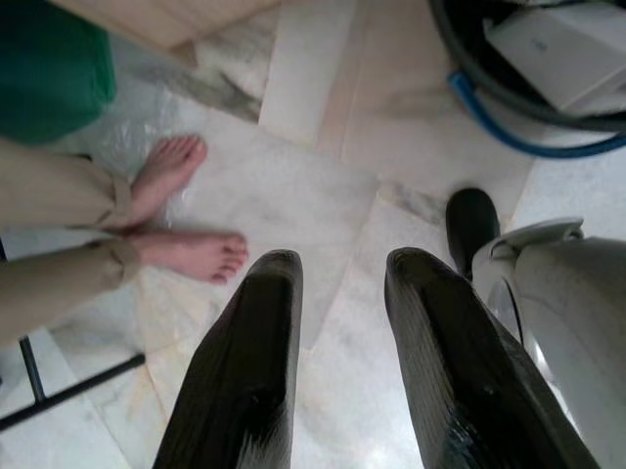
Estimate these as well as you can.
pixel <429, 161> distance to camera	61.1 cm.
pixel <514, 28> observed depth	44.9 cm.
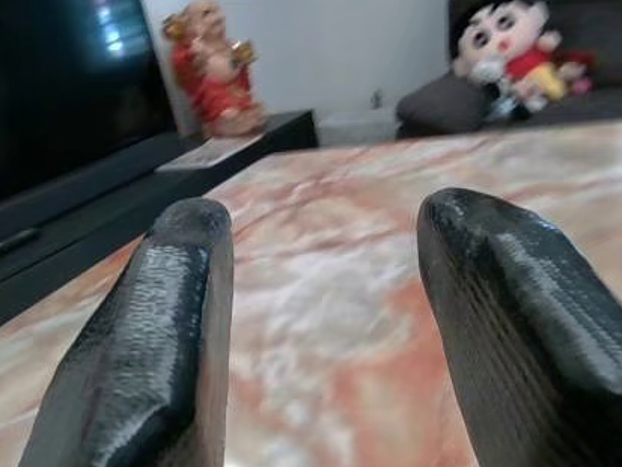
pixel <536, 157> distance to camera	63.5 cm.
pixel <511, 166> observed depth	62.7 cm.
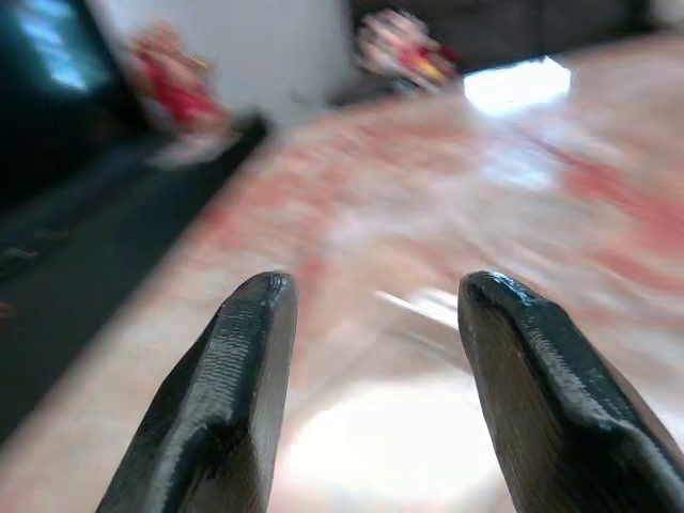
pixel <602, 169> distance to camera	36.2 cm.
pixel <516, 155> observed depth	42.8 cm.
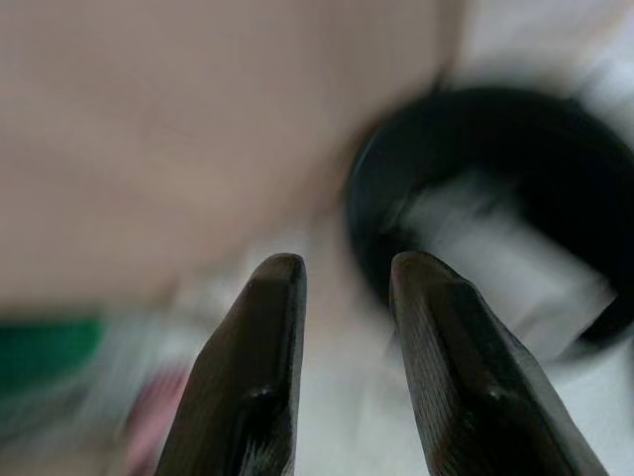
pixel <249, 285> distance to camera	7.7 cm.
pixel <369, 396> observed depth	64.5 cm.
